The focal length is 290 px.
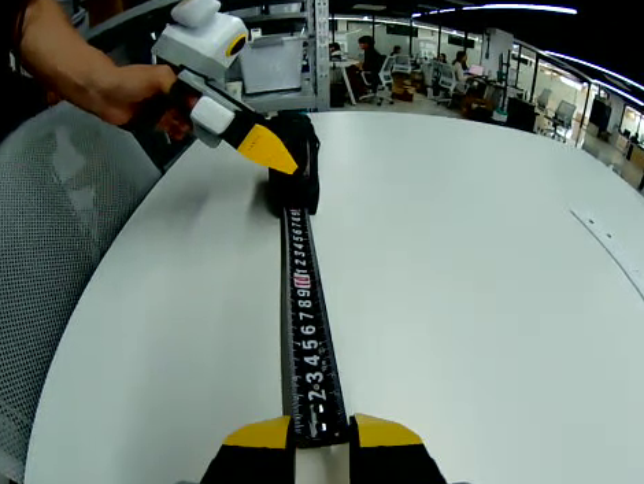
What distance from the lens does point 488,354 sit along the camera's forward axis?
0.489 ft

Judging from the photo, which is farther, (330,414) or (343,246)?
(343,246)

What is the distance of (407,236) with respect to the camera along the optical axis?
245 mm

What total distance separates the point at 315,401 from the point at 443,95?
5521 mm

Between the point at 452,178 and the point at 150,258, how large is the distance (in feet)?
1.168

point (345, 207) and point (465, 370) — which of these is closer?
point (465, 370)

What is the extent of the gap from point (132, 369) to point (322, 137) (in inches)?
16.84

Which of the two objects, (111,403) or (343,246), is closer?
(111,403)

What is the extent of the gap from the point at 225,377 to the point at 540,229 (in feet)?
1.100

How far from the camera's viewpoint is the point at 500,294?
0.188 m

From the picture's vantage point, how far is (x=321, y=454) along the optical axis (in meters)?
0.111

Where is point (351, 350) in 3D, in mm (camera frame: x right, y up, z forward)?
(17, -62, 159)

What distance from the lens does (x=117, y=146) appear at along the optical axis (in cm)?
32.5

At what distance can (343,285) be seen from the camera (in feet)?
0.656

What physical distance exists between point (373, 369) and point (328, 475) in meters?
0.064

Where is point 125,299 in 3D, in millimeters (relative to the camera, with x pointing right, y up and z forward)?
(-161, -41, 194)

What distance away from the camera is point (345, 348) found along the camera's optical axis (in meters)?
0.160

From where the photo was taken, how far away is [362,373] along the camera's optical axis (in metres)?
0.147

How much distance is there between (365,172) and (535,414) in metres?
0.310

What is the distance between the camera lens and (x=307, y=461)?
0.108m

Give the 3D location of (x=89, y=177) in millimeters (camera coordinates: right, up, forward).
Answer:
(-291, 93, 273)

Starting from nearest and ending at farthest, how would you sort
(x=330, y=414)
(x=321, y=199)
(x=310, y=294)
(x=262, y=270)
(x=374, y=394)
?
(x=330, y=414) < (x=374, y=394) < (x=310, y=294) < (x=262, y=270) < (x=321, y=199)

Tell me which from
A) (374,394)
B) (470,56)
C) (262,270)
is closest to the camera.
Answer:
(374,394)
